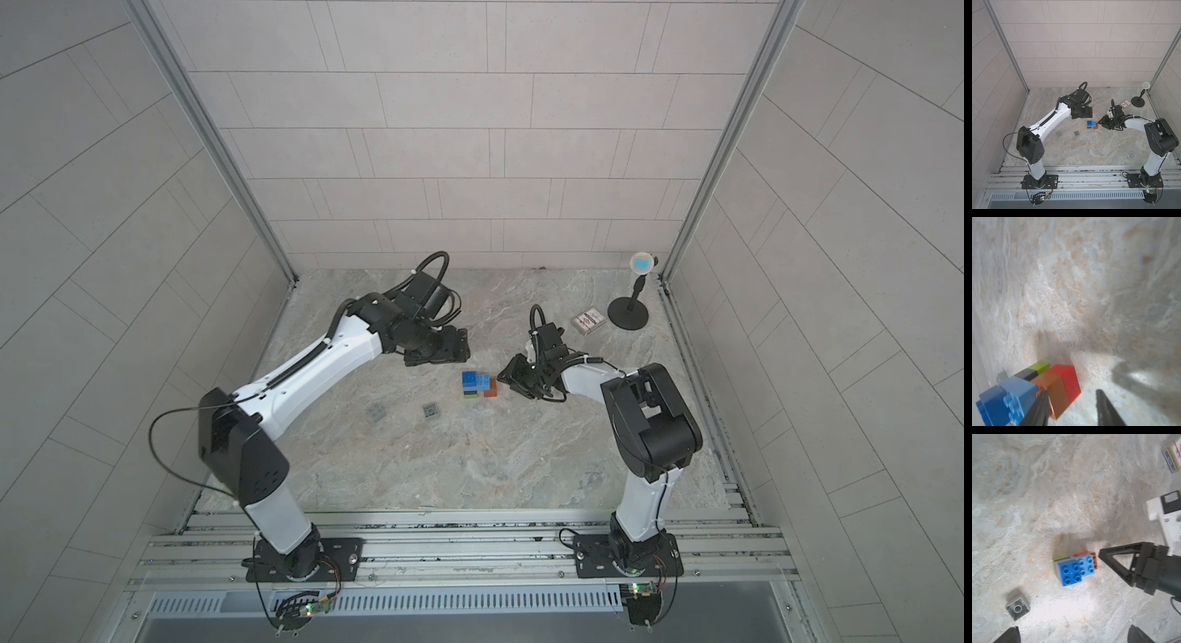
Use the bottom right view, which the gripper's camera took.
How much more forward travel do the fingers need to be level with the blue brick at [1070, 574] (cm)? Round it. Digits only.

12

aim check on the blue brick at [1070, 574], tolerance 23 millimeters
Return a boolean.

false

